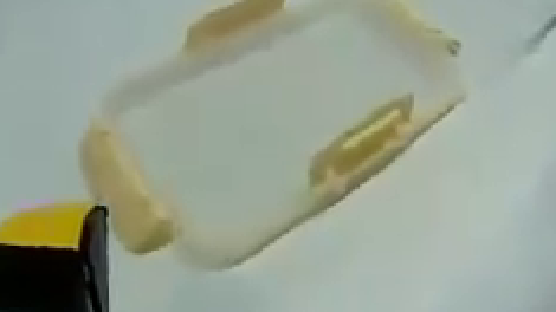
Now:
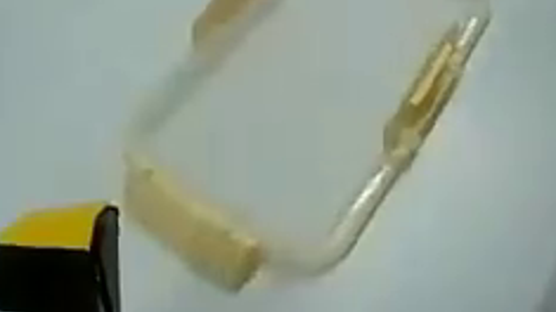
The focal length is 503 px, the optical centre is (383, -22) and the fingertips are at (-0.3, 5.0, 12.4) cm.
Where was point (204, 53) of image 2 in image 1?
[193, 57]
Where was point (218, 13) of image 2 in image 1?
[214, 27]
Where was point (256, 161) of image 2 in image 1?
[200, 158]
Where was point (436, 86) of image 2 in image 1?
[374, 142]
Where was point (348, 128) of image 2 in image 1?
[290, 157]
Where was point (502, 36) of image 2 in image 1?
[464, 122]
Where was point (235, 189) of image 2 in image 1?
[174, 174]
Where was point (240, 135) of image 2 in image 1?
[195, 133]
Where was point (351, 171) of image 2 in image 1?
[278, 192]
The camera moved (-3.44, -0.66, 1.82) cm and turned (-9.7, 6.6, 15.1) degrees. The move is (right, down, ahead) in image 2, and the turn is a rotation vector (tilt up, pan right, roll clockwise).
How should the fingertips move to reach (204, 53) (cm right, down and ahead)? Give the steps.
Same point in image 1: (193, 57)
Lens distortion: significant, but it mostly cancels in the depth
With the camera's turn undone = (193, 57) rotated by (9.7, -6.6, -15.1) degrees = (146, 29)
Shift in x = 146 − 204 = -58 px
Pixels from centre = 146 − 383 = -237 px
Depth = (focal length × move right − pixels from centre × move ahead) / shift = (503 × (-3.44) − (-237) × 1.82) / (-58) = (-1730.32 − (-431.34)) / (-58) = -1298.98 / (-58) = 22.4 cm
Right of the camera ≈ -8.4 cm
Down from the camera ≈ 3.5 cm
Offset = (right, down, depth) − fingertips = (-8.4, 3.5, 22.4) − (-0.3, 5.0, 12.4) = (-8.1, -1.5, 10.0) cm
Between the fingers? no
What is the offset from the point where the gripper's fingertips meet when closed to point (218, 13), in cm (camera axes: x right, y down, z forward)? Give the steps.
Same point in image 1: (214, 27)
Lens distortion: small
With the camera's turn undone = (214, 27) rotated by (9.7, -6.6, -15.1) degrees = (158, -5)
Shift in x = 158 − 218 = -60 px
Pixels from centre = 158 − 383 = -225 px
Depth = (focal length × move right − pixels from centre × move ahead) / shift = (503 × (-3.44) − (-225) × 1.82) / (-60) = (-1730.32 − (-409.5)) / (-60) = -1320.82 / (-60) = 22.0 cm
Right of the camera ≈ -7.5 cm
Down from the camera ≈ 1.6 cm
Offset = (right, down, depth) − fingertips = (-7.5, 1.6, 22.0) − (-0.3, 5.0, 12.4) = (-7.2, -3.4, 9.6) cm
Between the fingers? no
